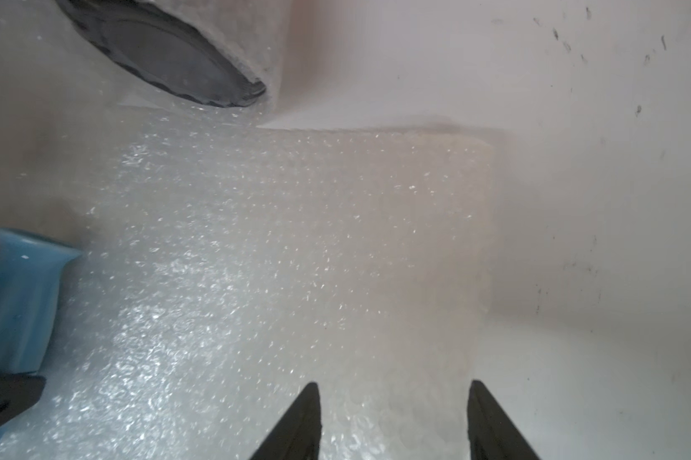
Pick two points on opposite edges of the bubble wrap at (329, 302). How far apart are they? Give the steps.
Physical size: about 30.4 cm
Endpoints: (61, 299), (486, 305)
Apparent size = sqrt((486 - 61)^2 + (305 - 299)^2) = 425 px
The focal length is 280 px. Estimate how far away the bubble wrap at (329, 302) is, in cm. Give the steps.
Depth = focal length * physical size / apparent size = 280 * 30.4 / 425 = 20.0 cm
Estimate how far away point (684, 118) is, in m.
0.26
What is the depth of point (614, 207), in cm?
23.8
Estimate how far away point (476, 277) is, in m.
0.22
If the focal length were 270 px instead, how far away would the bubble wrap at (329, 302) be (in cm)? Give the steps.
Depth = focal length * physical size / apparent size = 270 * 30.4 / 425 = 19.3 cm
